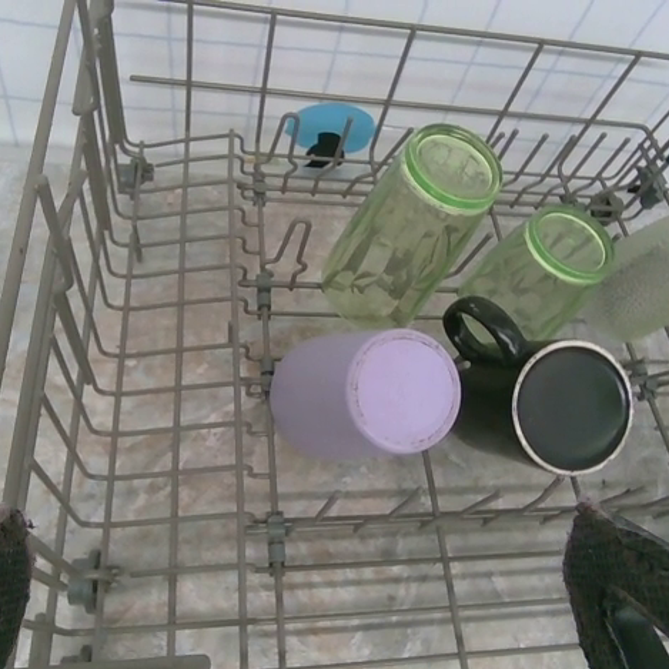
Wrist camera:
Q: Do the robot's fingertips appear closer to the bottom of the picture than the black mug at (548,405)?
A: Yes.
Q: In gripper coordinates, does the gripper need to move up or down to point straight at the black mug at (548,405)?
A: It's down in the gripper's frame.
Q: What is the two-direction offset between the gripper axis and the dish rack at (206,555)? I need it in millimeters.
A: It's 59 millimeters left and 218 millimeters down.
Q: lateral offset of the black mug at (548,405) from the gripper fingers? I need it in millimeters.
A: About 146 millimeters right.
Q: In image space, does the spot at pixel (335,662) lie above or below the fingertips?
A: The spot at pixel (335,662) appears below the fingertips in the photo.
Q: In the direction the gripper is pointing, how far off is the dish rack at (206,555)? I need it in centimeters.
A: About 19.1 centimeters along the axis.
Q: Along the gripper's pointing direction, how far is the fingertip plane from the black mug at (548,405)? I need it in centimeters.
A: 20.1 centimeters forward.
